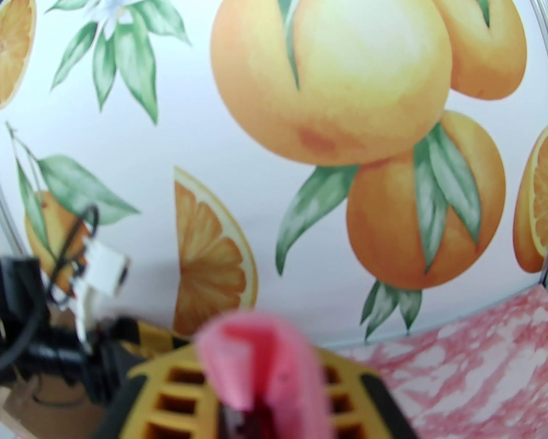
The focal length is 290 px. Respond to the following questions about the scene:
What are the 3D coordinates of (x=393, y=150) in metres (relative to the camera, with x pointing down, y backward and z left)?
(-0.084, -0.330, -0.150)

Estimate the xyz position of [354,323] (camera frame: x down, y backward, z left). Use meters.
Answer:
(0.177, -0.453, -0.138)

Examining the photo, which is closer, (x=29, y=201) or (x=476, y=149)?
(x=476, y=149)

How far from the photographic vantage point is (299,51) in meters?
0.296

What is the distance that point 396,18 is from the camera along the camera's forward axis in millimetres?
257

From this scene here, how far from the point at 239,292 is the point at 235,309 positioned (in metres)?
0.041

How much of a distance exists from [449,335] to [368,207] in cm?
27.8

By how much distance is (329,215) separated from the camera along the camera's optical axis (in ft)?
1.240

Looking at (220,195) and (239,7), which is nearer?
(239,7)

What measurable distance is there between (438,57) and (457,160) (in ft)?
0.454

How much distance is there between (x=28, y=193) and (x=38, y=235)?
10.3 centimetres

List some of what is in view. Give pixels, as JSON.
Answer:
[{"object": "pink cutter", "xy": [255, 344]}]

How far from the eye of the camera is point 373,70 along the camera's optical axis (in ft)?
0.960

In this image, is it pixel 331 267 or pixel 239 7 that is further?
pixel 331 267

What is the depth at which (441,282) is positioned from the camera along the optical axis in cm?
40.0

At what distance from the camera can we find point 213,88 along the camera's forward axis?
32.7 centimetres

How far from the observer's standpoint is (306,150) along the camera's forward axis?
0.347m

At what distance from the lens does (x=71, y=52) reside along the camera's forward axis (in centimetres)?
31.3
